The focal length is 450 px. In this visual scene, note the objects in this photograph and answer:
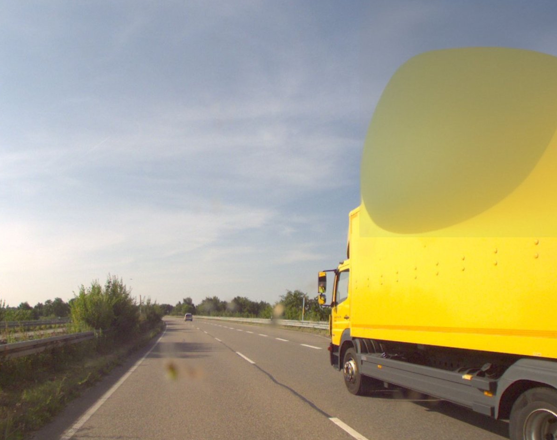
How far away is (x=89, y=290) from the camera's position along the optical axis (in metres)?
16.9

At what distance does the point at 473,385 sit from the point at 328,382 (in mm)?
5061

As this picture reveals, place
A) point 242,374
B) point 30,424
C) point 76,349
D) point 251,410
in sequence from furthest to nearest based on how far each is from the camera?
point 76,349, point 242,374, point 251,410, point 30,424

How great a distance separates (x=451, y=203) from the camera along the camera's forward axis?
18.7 ft

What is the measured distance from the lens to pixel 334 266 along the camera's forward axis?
9266 mm

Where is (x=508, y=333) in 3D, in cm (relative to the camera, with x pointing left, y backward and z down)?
(-209, -463, 109)

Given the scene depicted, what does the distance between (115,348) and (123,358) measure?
1563mm

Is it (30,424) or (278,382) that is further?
(278,382)

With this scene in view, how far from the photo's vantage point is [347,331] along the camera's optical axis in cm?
905

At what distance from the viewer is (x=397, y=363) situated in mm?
6793

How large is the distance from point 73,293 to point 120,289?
5930mm

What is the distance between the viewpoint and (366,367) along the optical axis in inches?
307

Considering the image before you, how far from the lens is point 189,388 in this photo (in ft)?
28.5

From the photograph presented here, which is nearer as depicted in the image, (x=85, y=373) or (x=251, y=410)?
(x=251, y=410)

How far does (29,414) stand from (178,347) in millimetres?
15662

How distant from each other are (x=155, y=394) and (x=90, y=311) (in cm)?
949

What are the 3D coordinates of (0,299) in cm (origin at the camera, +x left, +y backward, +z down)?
(2704, -3964, 718)

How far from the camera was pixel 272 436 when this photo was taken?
5.19 metres

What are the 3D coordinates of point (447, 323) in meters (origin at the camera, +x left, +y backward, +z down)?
(-1.87, -5.54, 1.19)

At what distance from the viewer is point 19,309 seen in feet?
152

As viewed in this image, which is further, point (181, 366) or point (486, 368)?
point (181, 366)

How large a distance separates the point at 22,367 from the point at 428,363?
7.27 m

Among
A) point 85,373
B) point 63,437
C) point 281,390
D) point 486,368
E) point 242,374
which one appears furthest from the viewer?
point 242,374
